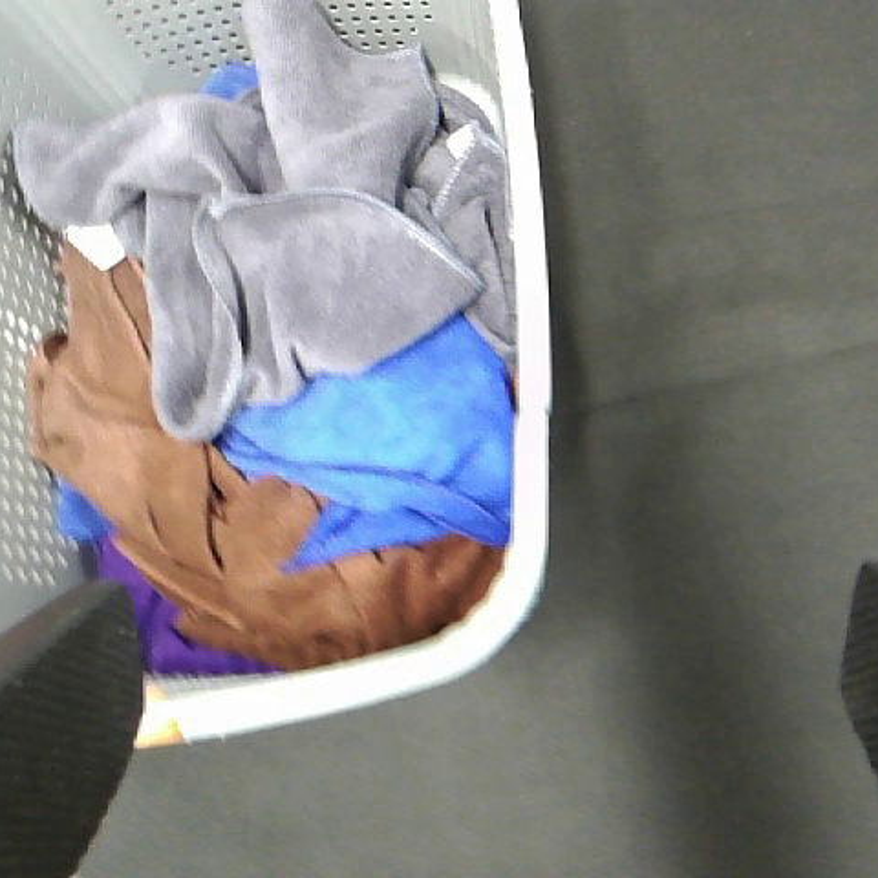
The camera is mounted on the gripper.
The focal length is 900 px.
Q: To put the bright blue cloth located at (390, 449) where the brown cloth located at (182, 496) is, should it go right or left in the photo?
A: left
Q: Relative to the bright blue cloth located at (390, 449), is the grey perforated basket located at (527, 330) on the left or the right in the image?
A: right
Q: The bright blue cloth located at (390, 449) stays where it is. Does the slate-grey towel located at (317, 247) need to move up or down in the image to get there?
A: down
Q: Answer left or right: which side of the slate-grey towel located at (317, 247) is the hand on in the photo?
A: right
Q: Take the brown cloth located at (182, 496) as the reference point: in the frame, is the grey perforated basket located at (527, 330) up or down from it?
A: up
